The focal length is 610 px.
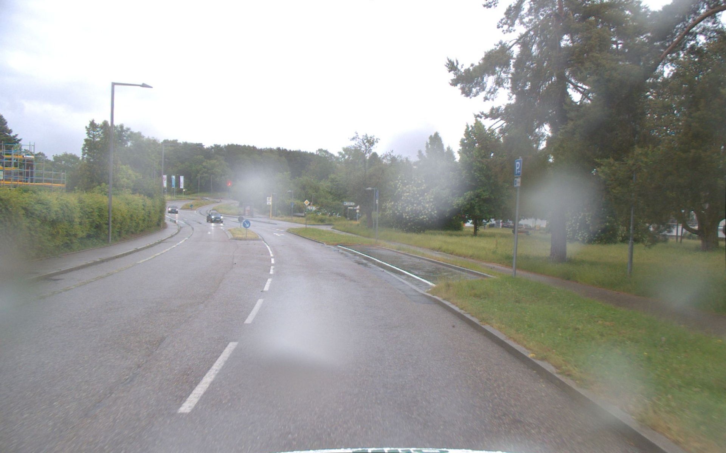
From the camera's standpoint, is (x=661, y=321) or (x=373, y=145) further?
(x=373, y=145)

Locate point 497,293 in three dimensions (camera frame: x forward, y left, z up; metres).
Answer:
(12.11, -2.54, -1.34)

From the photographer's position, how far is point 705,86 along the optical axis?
36.9 ft

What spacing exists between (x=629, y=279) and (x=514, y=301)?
6930mm

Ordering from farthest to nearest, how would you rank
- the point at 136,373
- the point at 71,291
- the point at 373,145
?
the point at 373,145 → the point at 71,291 → the point at 136,373

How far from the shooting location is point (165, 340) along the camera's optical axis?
26.6 feet

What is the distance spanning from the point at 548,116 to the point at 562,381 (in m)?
17.9

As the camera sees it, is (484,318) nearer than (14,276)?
Yes

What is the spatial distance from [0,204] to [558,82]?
1783cm

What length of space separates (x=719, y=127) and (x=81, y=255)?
73.4 feet

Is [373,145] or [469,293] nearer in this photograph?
[469,293]

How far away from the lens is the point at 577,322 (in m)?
9.33

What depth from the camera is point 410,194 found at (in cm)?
4925

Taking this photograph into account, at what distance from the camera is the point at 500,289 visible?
12737 mm

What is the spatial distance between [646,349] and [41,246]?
2031cm

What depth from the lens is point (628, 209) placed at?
657 inches

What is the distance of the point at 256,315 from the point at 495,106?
54.6 feet

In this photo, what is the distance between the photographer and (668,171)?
1146cm

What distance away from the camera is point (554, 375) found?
240 inches

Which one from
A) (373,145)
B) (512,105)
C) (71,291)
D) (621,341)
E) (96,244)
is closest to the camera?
(621,341)

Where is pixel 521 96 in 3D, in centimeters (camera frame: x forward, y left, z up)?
(2288, -572, 453)

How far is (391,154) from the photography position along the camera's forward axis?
56.5 metres

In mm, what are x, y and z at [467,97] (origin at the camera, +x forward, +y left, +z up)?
(22626, -3653, 4427)
